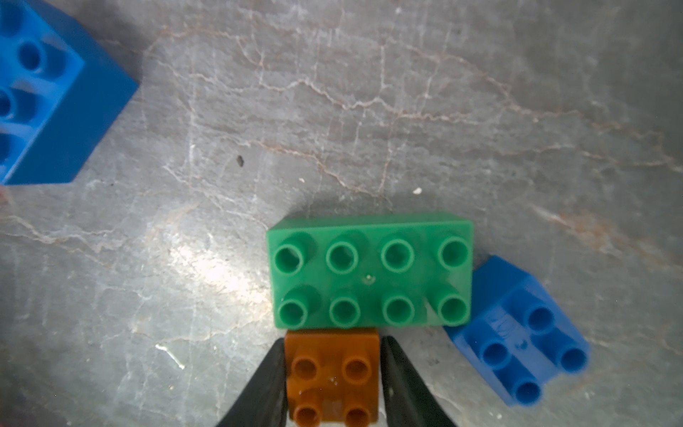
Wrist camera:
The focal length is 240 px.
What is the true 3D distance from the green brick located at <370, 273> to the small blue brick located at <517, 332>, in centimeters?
5.0 centimeters
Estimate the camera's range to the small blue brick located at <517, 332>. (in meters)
0.075 meters
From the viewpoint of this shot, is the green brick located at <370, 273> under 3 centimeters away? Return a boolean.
false
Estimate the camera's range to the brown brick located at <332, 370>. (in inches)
3.1 inches
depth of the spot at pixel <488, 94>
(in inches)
3.3 inches
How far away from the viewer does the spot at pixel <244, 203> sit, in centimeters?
9.4 centimeters
